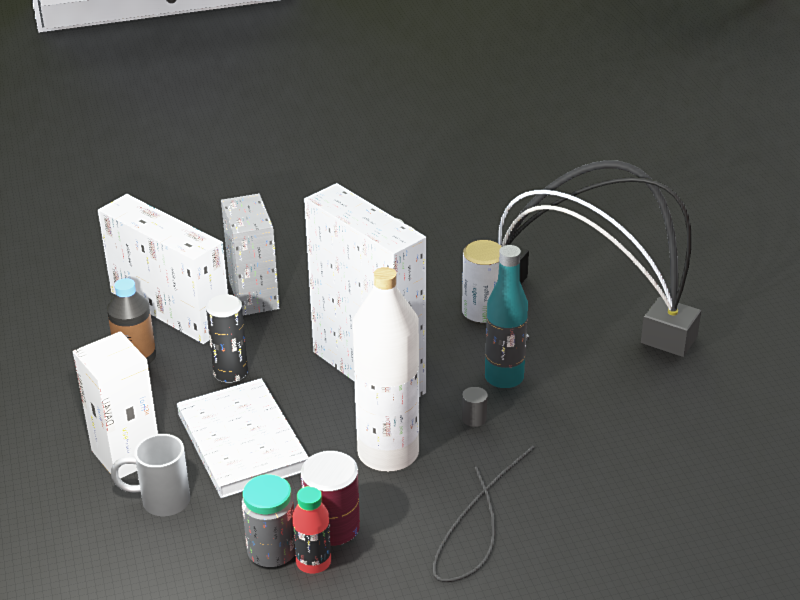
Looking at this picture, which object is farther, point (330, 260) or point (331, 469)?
point (330, 260)

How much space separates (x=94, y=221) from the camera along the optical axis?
2.500 m

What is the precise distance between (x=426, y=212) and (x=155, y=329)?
552mm

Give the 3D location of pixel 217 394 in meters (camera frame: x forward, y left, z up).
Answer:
(2.081, 0.270, -0.140)

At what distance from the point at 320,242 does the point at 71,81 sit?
1.114 metres

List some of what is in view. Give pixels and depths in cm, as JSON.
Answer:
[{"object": "mug", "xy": [158, 474], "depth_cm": 186.6}, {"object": "bottle", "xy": [506, 323], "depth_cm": 204.8}]

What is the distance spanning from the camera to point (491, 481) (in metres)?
1.961

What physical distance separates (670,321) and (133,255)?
2.778 ft

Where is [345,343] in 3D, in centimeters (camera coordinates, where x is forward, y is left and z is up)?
(210.9, 8.2, -6.5)

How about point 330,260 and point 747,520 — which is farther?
point 330,260

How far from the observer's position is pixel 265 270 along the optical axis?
2234 mm

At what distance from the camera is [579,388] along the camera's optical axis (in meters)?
2.119

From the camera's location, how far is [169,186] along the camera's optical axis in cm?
259.1

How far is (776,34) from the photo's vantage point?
3.070 meters

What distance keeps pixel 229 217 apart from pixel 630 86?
1.048m

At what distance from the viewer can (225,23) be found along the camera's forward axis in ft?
10.304

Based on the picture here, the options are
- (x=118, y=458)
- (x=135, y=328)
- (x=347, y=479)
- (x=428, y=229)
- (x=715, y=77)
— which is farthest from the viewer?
(x=715, y=77)

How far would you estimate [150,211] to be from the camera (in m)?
2.224
